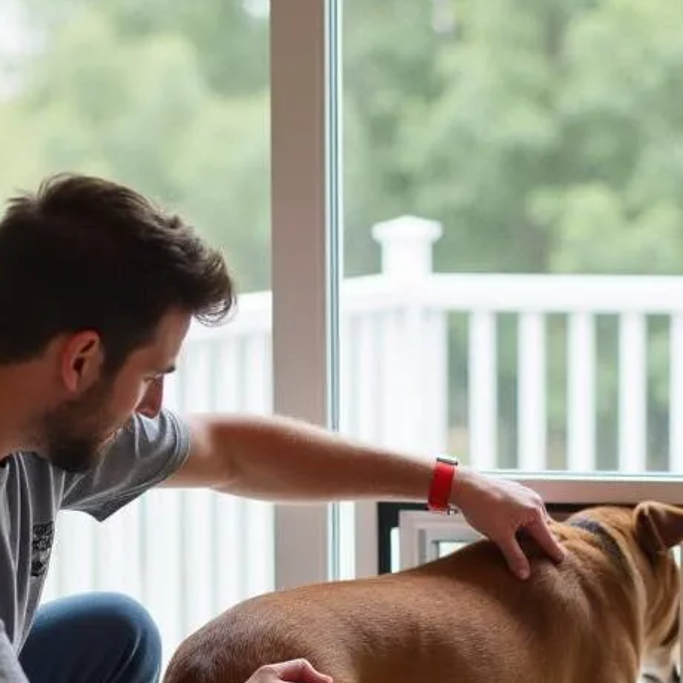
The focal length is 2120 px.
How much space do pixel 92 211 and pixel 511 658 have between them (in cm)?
79

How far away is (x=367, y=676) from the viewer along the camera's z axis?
2.41 metres

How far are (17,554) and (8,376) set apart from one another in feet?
0.85

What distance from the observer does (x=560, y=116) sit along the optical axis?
2.90m

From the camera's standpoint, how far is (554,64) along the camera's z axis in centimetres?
290

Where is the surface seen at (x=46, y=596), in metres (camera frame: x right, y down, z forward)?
(-0.43, 0.37, 3.05)

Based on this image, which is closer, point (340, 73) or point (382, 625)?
point (382, 625)

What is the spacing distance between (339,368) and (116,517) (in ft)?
1.30

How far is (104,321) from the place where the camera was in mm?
2120

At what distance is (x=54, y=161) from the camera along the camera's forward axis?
302cm

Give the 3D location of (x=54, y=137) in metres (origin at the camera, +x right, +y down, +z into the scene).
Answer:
(-0.40, -0.29, 3.02)

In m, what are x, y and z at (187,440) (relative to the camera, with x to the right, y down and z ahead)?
(-0.19, 0.12, 2.56)

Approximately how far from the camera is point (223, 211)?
297cm

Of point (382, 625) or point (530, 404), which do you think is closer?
point (382, 625)

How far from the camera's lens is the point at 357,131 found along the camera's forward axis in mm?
2936

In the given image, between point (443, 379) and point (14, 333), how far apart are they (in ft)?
3.13

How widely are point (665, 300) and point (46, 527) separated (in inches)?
38.1

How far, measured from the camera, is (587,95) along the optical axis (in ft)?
9.50

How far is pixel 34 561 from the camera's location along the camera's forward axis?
2346 mm

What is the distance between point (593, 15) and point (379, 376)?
57 cm
